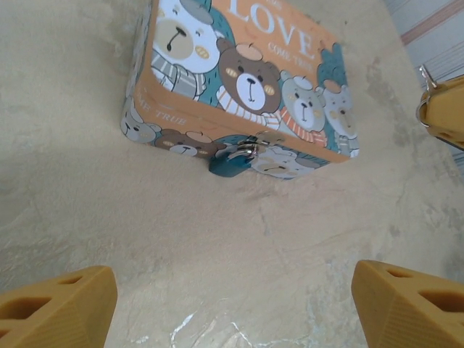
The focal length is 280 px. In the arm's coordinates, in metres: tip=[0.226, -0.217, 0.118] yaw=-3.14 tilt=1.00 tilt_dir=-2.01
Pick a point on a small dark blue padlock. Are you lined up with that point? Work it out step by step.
Small dark blue padlock: pixel (230, 164)
Spot straight below the gripper: (138, 286)
Error right in the image: about 0.051 m
Error up in the image: about 0.087 m
Image right, in the arm's axes = (cos(yaw), sin(yaw)) = (cos(-3.14), sin(-3.14)) = (-1.000, -0.002)
Image up, in the arm's axes = (-sin(yaw), cos(yaw)) = (0.002, -1.000)
Move = error right * image right + error up * image up = 0.051 * (-1.000, -0.002) + 0.087 * (0.002, -1.000) = (-0.051, -0.087) m
Goal = tip + move = (0.226, -0.217) + (-0.051, -0.087) = (0.175, -0.304) m
Length of the move = sqrt((-0.051)^2 + (-0.087)^2) = 0.101 m
Lined up (within 0.02 m)? 0.101 >= 0.02, so no
